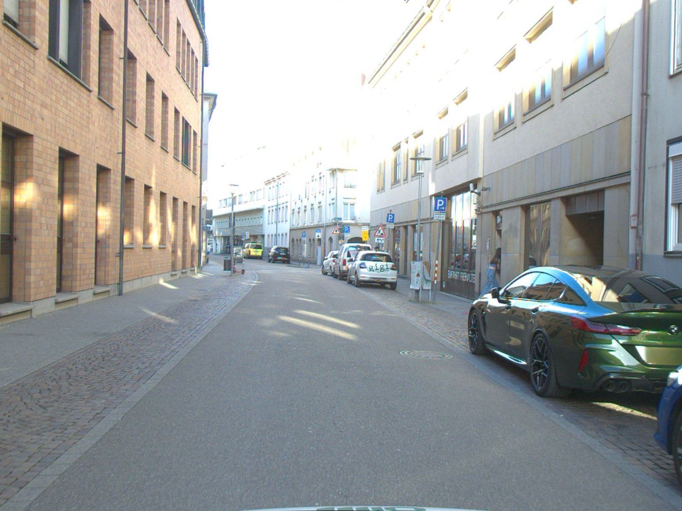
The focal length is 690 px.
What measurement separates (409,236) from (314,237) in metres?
31.9

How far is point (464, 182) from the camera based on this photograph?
26.3 meters

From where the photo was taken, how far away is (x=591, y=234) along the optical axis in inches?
623

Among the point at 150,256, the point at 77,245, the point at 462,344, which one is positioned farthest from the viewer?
the point at 150,256

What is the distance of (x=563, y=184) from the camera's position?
15.7 metres

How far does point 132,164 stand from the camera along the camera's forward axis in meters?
22.0

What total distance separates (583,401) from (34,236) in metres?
10.9

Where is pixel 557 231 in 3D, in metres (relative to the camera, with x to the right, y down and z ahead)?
(5.03, -0.52, 16.01)

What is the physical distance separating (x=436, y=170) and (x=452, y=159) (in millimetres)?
2891

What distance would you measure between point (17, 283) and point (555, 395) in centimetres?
1062

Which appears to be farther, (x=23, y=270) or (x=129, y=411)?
(x=23, y=270)

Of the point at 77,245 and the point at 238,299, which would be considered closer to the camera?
the point at 77,245

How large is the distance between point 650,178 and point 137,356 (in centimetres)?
868

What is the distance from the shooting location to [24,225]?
13545 mm

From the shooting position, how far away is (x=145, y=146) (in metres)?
23.8

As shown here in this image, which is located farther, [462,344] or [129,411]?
[462,344]

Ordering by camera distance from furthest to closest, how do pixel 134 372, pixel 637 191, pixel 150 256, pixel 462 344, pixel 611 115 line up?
pixel 150 256, pixel 611 115, pixel 637 191, pixel 462 344, pixel 134 372

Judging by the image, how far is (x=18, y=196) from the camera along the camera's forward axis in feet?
44.2

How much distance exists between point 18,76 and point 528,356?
10.1 m

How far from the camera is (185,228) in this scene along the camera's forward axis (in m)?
34.4

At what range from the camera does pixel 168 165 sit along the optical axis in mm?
28230

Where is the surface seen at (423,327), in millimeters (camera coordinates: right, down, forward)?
(1599, 1327, 13337)

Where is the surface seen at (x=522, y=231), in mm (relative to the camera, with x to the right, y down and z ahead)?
(4942, -631, 18801)
